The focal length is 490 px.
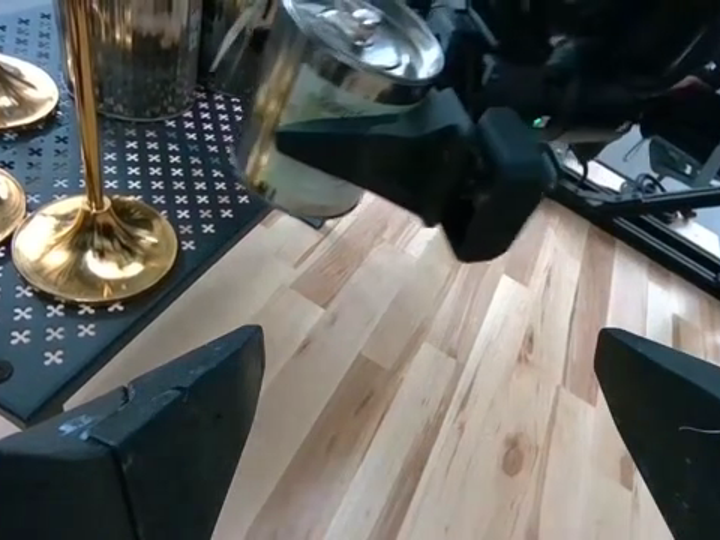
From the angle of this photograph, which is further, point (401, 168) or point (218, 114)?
point (218, 114)

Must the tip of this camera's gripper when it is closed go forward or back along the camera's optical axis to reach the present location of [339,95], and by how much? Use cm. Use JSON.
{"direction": "forward", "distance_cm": 8.5}

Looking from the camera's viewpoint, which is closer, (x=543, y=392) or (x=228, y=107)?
(x=228, y=107)

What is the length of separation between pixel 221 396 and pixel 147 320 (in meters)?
0.16

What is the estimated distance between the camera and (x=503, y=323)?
1.609 feet

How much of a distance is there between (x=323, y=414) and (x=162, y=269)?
0.18 meters

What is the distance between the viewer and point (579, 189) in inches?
27.45

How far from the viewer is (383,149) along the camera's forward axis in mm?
204

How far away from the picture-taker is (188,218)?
0.870ft

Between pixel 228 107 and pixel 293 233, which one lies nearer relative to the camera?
pixel 228 107

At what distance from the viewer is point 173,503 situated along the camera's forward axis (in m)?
0.07

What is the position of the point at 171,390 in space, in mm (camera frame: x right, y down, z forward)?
(-29, 19, 77)

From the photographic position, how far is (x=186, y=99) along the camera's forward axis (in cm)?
31.6

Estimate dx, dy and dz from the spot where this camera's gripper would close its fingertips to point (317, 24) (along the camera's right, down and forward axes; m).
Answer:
(-0.033, -0.112, 0.075)

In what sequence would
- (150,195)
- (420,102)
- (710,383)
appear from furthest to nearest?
(150,195) > (420,102) > (710,383)

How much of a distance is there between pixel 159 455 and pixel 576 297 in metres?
0.57

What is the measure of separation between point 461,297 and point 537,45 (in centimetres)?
30.6

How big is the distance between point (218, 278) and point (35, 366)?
223 millimetres

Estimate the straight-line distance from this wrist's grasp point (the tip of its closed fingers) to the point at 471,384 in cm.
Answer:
34.0

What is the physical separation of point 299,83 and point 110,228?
107 mm

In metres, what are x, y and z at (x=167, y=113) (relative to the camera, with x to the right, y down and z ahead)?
(-0.118, -0.097, 0.307)

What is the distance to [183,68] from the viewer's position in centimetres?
29.6

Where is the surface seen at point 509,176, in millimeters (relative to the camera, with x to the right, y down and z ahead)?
(57, -35, 180)

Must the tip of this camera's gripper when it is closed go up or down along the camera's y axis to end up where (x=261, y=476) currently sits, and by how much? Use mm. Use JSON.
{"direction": "down", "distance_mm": 117}

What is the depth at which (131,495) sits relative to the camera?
0.06m

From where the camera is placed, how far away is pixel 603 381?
10.2cm

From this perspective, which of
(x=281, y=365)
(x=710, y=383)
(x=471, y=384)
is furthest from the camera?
(x=471, y=384)
